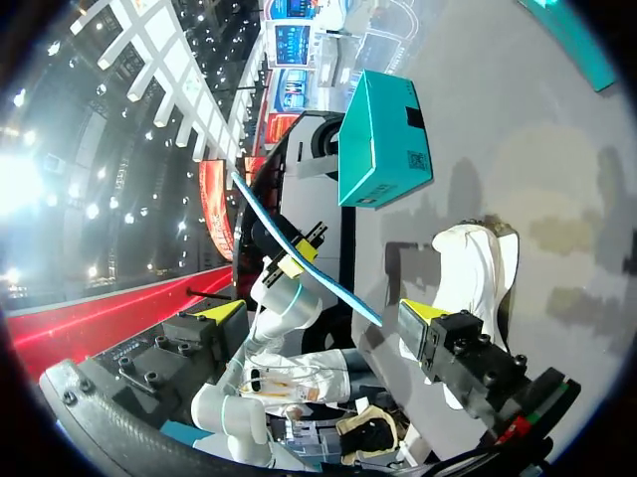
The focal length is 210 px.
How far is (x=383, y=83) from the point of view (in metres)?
0.42

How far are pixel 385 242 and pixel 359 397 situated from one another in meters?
1.09

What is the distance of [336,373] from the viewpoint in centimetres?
109.1

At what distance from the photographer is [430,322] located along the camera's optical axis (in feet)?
0.25

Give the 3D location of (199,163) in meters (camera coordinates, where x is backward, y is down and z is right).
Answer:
(-6.071, -2.222, -4.208)

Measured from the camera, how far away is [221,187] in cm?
619.6

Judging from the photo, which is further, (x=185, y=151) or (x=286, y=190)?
(x=185, y=151)

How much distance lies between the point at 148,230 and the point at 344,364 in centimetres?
598.8

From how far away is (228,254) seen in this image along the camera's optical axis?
6347 mm

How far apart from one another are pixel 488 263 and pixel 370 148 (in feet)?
2.30

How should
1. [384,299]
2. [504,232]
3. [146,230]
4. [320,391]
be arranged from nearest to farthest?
[504,232] < [384,299] < [320,391] < [146,230]

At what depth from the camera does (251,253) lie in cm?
262.5

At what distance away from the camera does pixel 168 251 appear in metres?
5.11

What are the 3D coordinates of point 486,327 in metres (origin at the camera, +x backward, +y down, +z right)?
(-0.180, 0.121, 0.200)

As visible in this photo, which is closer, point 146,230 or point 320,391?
point 320,391

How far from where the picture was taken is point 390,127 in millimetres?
403

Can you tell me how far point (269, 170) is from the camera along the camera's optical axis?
2674 mm

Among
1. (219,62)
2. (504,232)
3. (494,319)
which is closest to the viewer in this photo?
(494,319)

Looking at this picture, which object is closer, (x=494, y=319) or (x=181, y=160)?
(x=494, y=319)

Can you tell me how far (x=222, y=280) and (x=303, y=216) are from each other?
17.210 feet

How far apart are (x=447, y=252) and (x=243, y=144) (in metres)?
7.64

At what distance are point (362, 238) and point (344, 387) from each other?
93.8 cm

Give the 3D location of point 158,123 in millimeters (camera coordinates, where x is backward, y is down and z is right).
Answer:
(-3945, -2891, -4523)
